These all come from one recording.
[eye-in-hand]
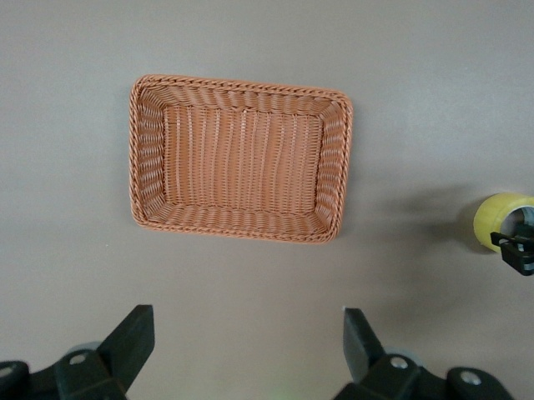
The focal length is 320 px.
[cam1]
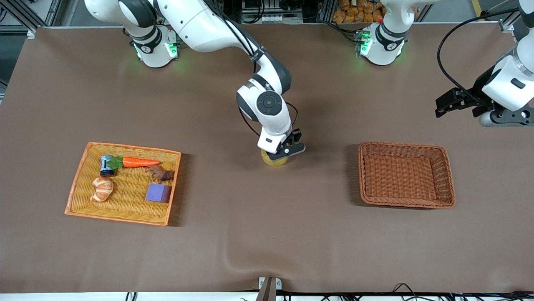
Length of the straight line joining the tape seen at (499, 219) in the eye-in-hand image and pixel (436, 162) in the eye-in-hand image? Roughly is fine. Measured in 3D, the distance from the tape seen at (499, 219) in the eye-in-hand image to pixel (436, 162) in the eye-in-hand image is 6 in.
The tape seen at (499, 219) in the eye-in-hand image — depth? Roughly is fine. The z-distance from the camera to the tape seen at (499, 219) in the eye-in-hand image is 21 in.
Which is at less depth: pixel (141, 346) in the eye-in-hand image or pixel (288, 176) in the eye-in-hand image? Of pixel (141, 346) in the eye-in-hand image and pixel (288, 176) in the eye-in-hand image, nearest the camera position is pixel (141, 346) in the eye-in-hand image.
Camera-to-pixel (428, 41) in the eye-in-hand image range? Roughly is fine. Pixel (428, 41) in the eye-in-hand image lies at roughly 21 in from the camera.
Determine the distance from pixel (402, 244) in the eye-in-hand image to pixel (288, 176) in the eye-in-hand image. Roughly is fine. A straight line from pixel (402, 244) in the eye-in-hand image to pixel (288, 176) in the eye-in-hand image would be 10 in long.
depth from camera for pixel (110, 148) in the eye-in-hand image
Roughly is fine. Pixel (110, 148) in the eye-in-hand image lies at roughly 22 in from the camera.
